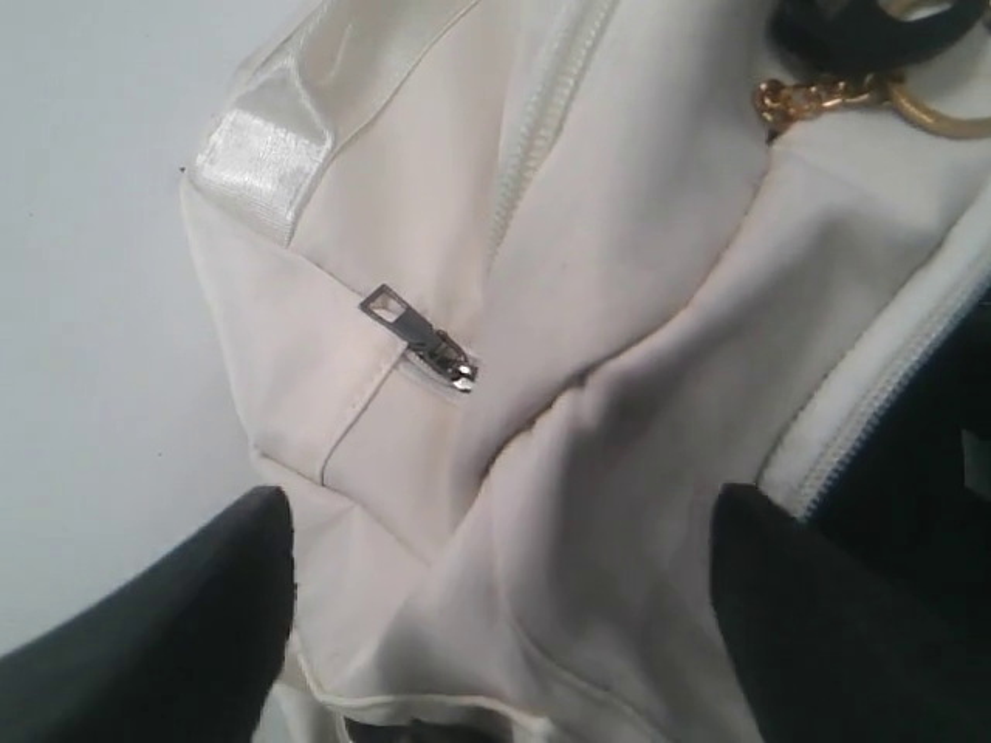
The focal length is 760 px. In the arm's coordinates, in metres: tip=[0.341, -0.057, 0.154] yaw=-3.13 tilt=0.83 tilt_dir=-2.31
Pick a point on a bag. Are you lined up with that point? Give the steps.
Bag: pixel (531, 297)
Where the gripper would land if lowered vertically: (502, 541)
Gap right in the picture ~ 0.004 m
Gap up in the picture ~ 0.039 m
Picture right, in the arm's axes = (cos(yaw), sin(yaw)) = (cos(-3.13), sin(-3.13)) = (-1.000, -0.012)
Picture up, in the arm's axes = (-sin(yaw), cos(yaw)) = (0.012, -1.000)
Move = gap right * picture right + gap up * picture up = 0.004 * (-1.000, -0.012) + 0.039 * (0.012, -1.000) = (-0.004, -0.039) m
Target = tip + move = (0.341, -0.057) + (-0.004, -0.039) = (0.337, -0.096) m
Distance to move = sqrt((-0.004)**2 + (-0.039)**2) = 0.039 m
Lined up (within 0.02 m)? 0.039 >= 0.02, so no
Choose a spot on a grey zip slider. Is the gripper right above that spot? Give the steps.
Grey zip slider: pixel (383, 305)
Where the gripper would land if lowered vertically: (502, 541)
Gap right in the picture ~ 0.030 m (measured in the arm's xy plane; from this camera angle, the point appears left of the landing spot)
Gap up in the picture ~ 0.062 m
Picture right, in the arm's axes = (cos(yaw), sin(yaw)) = (cos(-3.13), sin(-3.13)) = (-1.000, -0.012)
Picture up, in the arm's axes = (-sin(yaw), cos(yaw)) = (0.012, -1.000)
Move = gap right * picture right + gap up * picture up = 0.030 * (-1.000, -0.012) + 0.062 * (0.012, -1.000) = (-0.029, -0.062) m
Target = tip + move = (0.341, -0.057) + (-0.029, -0.062) = (0.312, -0.119) m
Distance to move = sqrt((-0.029)**2 + (-0.062)**2) = 0.068 m
Lined up (within 0.02 m)? 0.068 >= 0.02, so no
